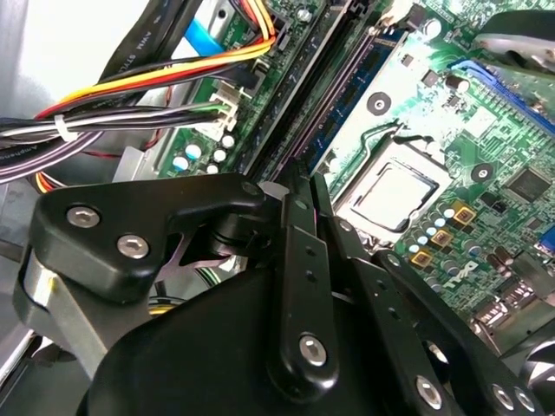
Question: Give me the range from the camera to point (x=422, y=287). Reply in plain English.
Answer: Relative to the camera, point (x=422, y=287) sits at a depth of 111mm.

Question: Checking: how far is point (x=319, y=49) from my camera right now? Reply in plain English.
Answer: Point (x=319, y=49) sits 128mm from the camera.

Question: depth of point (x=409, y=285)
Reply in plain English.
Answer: The scene depth at point (x=409, y=285) is 110mm.

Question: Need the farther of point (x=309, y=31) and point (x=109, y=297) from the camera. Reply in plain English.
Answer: Comparing how far point (x=309, y=31) and point (x=109, y=297) are from the camera, the farther is point (x=309, y=31).

